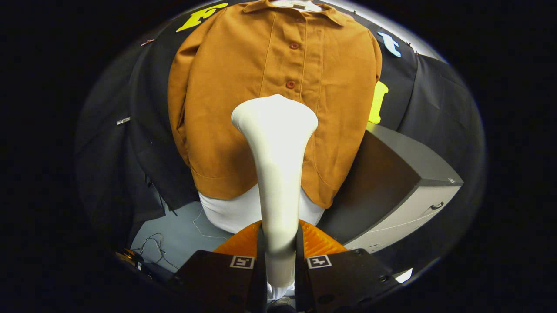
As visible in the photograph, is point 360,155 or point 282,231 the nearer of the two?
point 282,231

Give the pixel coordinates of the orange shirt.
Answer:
[223, 93]

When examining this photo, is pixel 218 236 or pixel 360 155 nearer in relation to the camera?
pixel 360 155

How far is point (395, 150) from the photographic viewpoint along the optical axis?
169 mm

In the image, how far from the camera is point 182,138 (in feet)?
0.813

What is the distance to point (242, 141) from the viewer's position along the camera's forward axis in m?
0.238

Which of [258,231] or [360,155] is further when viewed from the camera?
[360,155]

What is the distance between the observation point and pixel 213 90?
188mm

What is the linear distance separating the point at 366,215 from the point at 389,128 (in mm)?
915

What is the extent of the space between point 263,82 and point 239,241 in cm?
23.7

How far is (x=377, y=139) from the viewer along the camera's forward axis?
0.209 meters

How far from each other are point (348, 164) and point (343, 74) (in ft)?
0.690

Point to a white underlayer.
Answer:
[230,213]

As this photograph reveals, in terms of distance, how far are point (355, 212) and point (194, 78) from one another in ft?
1.428

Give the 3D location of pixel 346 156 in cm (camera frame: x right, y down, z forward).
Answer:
(13.3, -1.3, 27.3)

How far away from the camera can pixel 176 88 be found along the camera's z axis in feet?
0.624

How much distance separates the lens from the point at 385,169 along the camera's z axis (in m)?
0.182

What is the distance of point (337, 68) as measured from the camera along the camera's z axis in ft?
0.594

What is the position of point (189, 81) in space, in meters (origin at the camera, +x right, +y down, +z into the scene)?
(-0.168, -0.171, 0.178)
